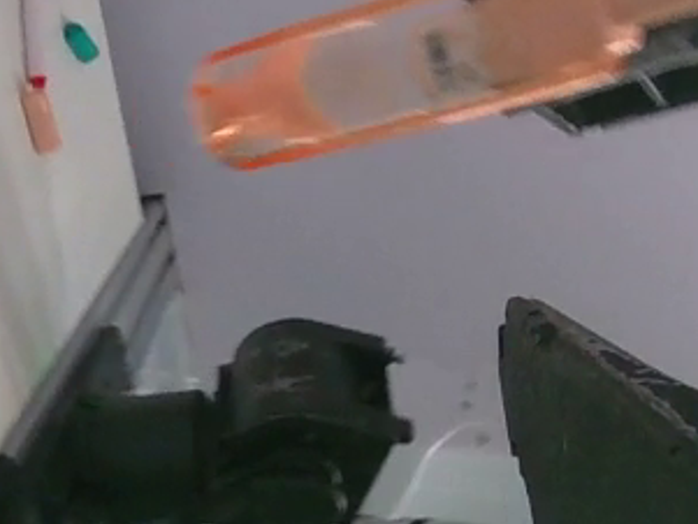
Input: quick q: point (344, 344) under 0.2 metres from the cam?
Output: No
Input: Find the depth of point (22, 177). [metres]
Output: 0.460 metres
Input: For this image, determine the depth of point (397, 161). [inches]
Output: 29.6 inches
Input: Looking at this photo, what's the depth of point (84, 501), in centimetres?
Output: 44.0 centimetres
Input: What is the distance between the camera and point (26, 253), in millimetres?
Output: 453 millimetres
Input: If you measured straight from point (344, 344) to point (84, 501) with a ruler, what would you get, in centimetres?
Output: 13.7 centimetres
